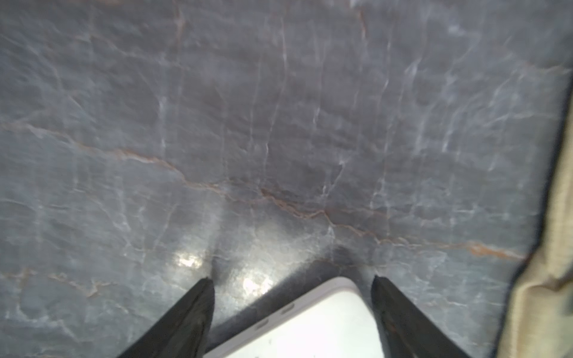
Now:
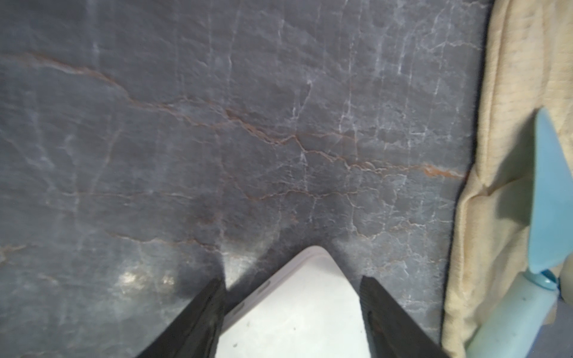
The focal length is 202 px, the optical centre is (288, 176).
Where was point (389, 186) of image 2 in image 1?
[425, 263]
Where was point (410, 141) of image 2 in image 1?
[454, 218]
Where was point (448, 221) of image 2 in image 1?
[498, 304]
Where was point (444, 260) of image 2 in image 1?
[490, 344]
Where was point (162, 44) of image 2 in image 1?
[212, 137]
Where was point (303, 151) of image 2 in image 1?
[331, 225]
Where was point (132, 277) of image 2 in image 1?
hidden
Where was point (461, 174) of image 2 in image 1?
[521, 256]
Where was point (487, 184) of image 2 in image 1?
[556, 276]
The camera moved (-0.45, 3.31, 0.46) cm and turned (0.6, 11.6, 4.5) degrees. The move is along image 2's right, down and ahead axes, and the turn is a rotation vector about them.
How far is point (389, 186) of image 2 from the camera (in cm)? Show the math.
Same point in image 1: (425, 263)
Lens distortion: small
Without the rotation = (425, 263) rotated by (-0.6, -11.6, -4.5) degrees = (378, 248)
Shift in y = 248 - 186 = 62 px
Pixels from centre = 248 - 176 = 72 px
Depth = (focal length * move down - pixels from centre * move ahead) / shift = (202 * 3.31 - 72 * 0.46) / 62 = (668.62 - 33.12) / 62 = 635.5 / 62 = 10.2 cm
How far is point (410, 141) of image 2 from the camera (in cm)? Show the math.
Same point in image 1: (454, 218)
Lens distortion: small
Without the rotation = (454, 218) rotated by (-0.6, -11.6, -4.5) degrees = (397, 205)
Shift in y = 205 - 141 = 64 px
Pixels from centre = 205 - 176 = 29 px
Depth = (focal length * move down - pixels from centre * move ahead) / shift = (202 * 3.31 - 29 * 0.46) / 64 = (668.62 - 13.34) / 64 = 655.28 / 64 = 10.2 cm
